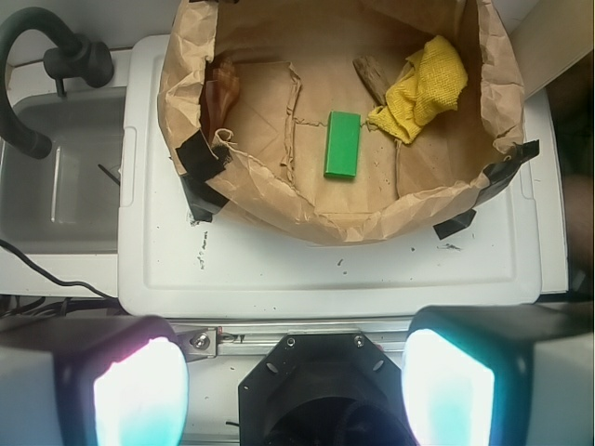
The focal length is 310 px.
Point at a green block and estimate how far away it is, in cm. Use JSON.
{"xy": [342, 144], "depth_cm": 28.3}
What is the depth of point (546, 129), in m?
0.29
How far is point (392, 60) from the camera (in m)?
0.29
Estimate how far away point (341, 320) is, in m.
0.28
